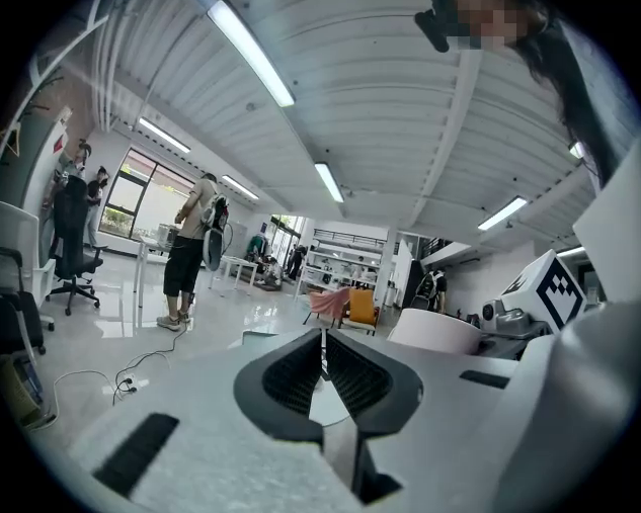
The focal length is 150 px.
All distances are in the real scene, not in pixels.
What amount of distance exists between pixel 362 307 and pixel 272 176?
11.418 feet

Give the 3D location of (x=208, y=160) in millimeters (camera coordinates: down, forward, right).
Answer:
(-2410, 2961, -2832)

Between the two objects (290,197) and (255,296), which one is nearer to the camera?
(255,296)

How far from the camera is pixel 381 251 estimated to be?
12.493ft

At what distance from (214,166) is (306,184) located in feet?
8.430

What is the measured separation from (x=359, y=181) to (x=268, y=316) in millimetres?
3095

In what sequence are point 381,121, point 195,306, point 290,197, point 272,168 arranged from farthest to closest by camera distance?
point 290,197 > point 272,168 > point 195,306 > point 381,121

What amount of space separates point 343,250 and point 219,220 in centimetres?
315.9

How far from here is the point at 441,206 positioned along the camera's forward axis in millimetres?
2709

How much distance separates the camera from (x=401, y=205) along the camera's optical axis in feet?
10.688

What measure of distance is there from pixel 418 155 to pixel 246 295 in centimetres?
417.0

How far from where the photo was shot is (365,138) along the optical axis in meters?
1.786

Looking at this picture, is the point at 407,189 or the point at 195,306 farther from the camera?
the point at 407,189

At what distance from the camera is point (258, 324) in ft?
6.889

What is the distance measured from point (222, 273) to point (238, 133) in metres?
3.798

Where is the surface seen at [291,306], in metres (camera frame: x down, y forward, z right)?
(1.165, 3.469, -0.688)

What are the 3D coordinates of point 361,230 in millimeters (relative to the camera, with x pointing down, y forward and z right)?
(-968, 5474, 1487)

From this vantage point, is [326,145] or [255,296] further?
[255,296]

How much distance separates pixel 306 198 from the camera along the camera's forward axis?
4.199 meters

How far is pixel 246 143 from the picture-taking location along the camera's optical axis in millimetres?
2311

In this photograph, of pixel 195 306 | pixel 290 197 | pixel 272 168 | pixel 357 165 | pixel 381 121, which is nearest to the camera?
pixel 381 121

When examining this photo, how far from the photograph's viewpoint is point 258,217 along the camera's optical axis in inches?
206.82

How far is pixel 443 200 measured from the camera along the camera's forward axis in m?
2.318
